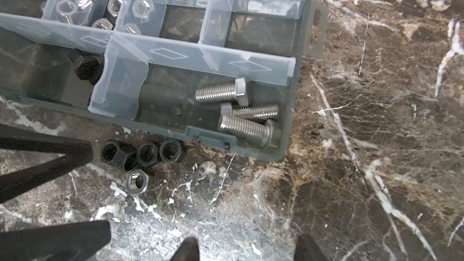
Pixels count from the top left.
- the grey organizer box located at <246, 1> height off gripper centerline, wrist view (centimetres; count up as positive): 8.0
- range to the black nut located at <119, 152> from gripper tips (centimetres): 16.0
- the grey organizer box lateral displacement from the jaws (centimetres; positive means left): -0.2
